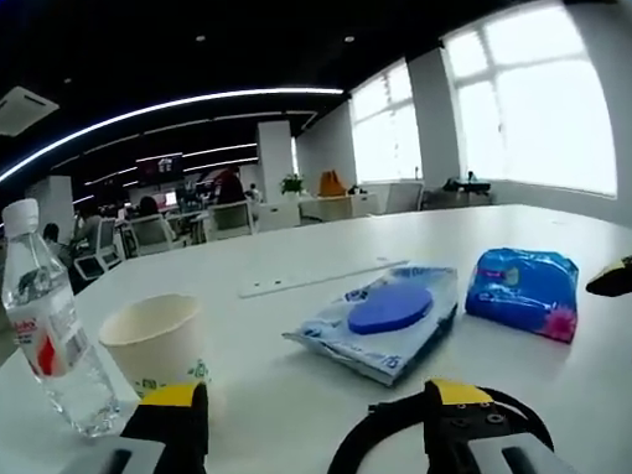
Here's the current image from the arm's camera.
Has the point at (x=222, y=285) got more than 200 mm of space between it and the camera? Yes
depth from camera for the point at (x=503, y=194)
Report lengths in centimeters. 193.2 cm.
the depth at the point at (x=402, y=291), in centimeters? I'd estimate 28.6 cm.
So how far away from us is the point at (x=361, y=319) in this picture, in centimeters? About 23.7 cm from the camera.
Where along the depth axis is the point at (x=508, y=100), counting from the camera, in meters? I'd say 1.668 m.
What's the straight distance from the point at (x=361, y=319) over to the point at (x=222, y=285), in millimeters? It comes to 290 mm.
